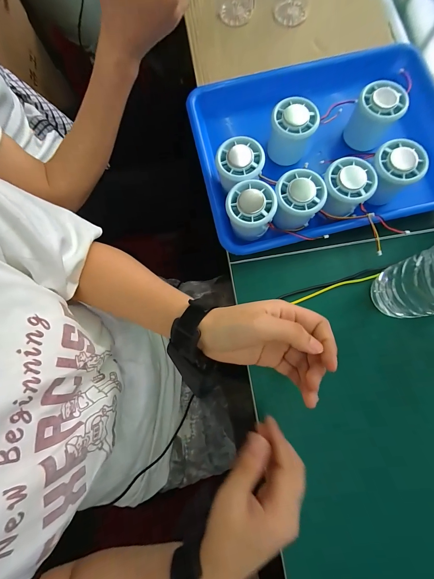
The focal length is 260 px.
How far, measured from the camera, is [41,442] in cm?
21.8

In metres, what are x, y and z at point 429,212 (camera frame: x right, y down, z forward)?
(0.265, -0.096, 0.322)

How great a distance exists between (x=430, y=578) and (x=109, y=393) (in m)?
0.396

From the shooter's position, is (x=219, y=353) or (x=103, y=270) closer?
(x=219, y=353)

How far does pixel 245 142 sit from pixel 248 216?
92mm

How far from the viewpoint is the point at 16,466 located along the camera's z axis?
19.5cm

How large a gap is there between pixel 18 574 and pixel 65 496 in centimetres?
4.6

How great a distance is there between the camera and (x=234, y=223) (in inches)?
11.60

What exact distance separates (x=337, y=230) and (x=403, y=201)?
0.334ft

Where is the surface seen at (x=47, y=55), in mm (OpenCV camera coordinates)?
(-539, -741, 816)

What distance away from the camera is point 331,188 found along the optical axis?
0.288 metres

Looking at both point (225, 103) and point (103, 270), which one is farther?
point (225, 103)

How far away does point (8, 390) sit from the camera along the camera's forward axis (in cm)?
19.2

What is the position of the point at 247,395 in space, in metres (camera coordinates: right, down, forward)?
(0.058, 0.206, 0.501)

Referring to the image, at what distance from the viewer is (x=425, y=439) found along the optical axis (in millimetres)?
303

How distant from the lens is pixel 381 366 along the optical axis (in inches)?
12.78

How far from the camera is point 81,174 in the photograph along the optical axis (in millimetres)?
336

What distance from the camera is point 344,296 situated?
324 mm

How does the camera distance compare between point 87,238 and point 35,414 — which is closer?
point 35,414

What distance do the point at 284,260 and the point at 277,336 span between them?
153 mm

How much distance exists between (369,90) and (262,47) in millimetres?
211

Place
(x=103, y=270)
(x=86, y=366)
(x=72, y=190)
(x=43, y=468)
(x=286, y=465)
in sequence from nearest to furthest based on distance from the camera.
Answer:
(x=43, y=468) → (x=286, y=465) → (x=86, y=366) → (x=103, y=270) → (x=72, y=190)

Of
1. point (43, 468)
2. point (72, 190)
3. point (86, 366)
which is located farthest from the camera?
point (72, 190)
